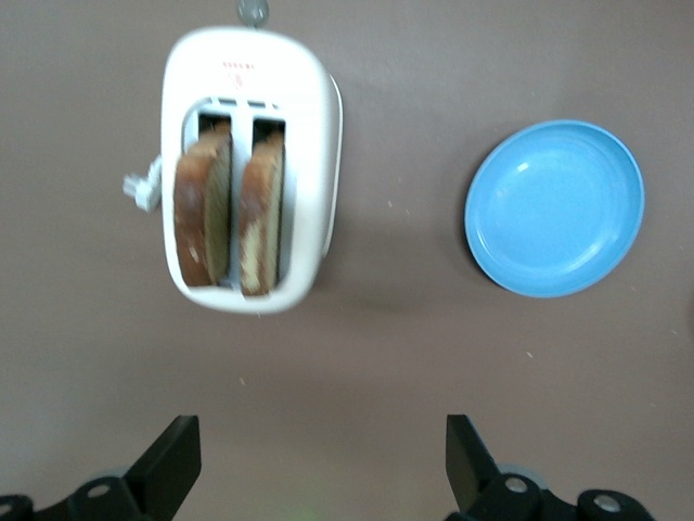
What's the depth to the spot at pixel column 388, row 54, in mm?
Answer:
441 mm
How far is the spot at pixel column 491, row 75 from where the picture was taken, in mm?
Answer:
446 mm
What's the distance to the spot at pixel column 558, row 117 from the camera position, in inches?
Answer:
18.0 in
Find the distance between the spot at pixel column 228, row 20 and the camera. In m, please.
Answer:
0.432 m
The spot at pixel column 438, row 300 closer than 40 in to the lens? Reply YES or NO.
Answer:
YES
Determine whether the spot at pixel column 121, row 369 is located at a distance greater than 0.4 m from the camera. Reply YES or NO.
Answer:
YES
